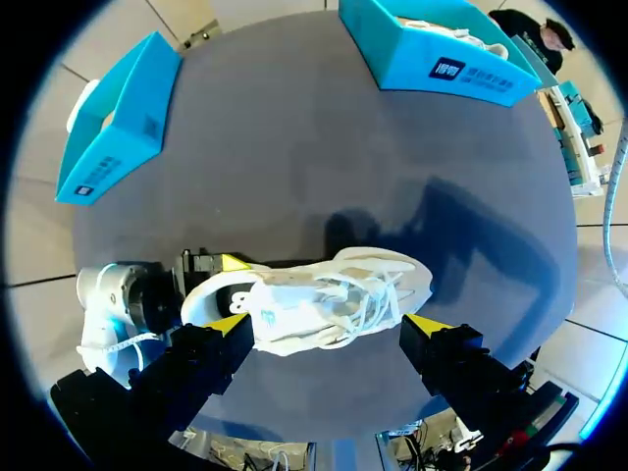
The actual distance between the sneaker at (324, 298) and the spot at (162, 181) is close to 34.3 centimetres.
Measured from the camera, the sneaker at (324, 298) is 18.2 centimetres away.
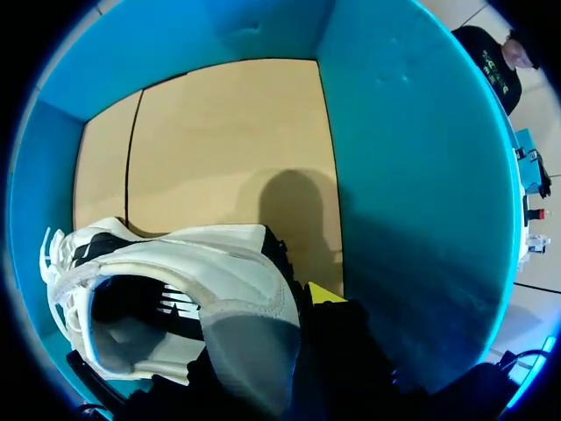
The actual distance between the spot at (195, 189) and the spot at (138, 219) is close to 7.1 centimetres.
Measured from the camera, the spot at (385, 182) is 8.8 centimetres away.
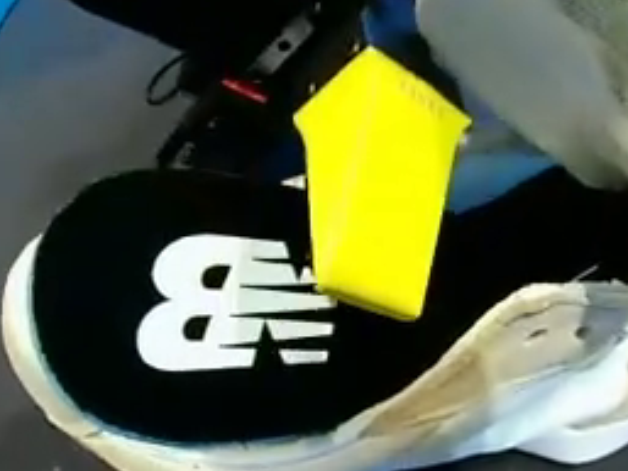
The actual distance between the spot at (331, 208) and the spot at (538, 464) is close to 15.1 centimetres.
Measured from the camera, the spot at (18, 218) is 26.5 centimetres away.
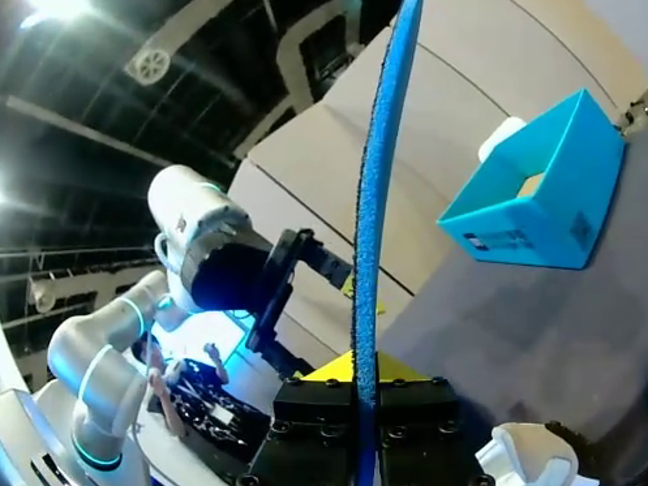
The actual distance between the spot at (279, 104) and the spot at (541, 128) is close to 552.6 centimetres.
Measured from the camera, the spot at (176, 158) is 437.2 centimetres away.
